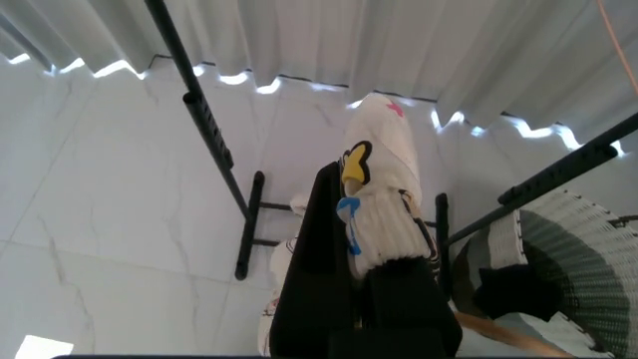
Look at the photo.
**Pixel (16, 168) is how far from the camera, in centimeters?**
123.3 cm

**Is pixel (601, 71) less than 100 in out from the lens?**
yes

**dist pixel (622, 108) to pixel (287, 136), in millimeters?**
1278 mm

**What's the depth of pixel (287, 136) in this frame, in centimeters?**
135.3 cm

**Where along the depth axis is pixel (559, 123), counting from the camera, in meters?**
1.397 m

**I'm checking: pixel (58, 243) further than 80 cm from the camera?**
yes

